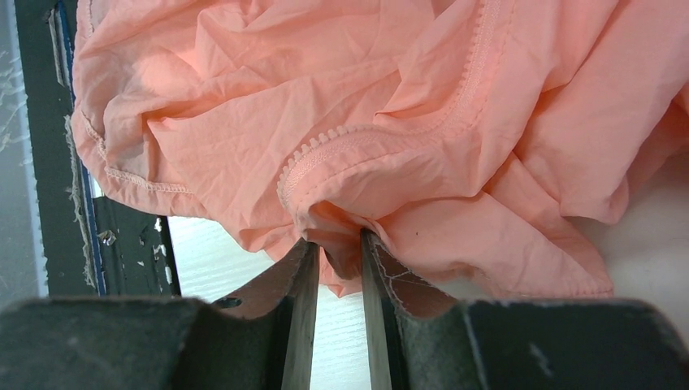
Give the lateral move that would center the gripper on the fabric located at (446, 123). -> Right: 4.1 cm
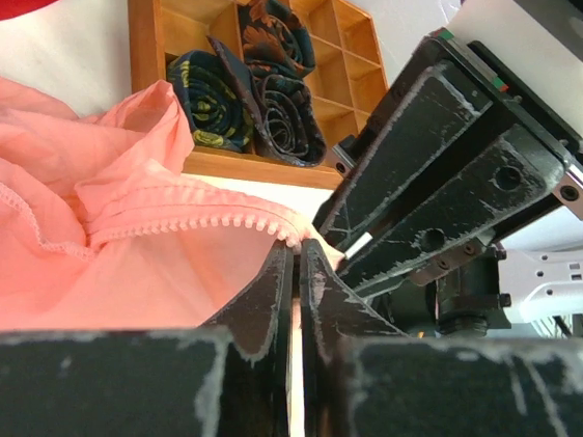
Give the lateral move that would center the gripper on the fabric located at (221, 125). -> Left: 6.8 cm
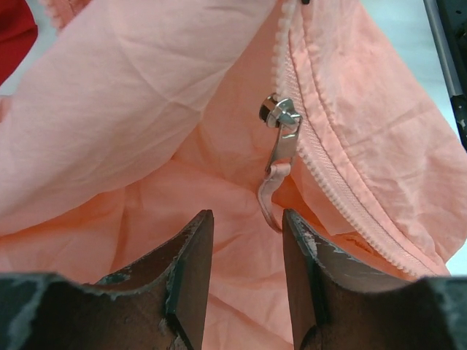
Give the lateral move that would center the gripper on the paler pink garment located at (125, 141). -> Left: 3.0 cm
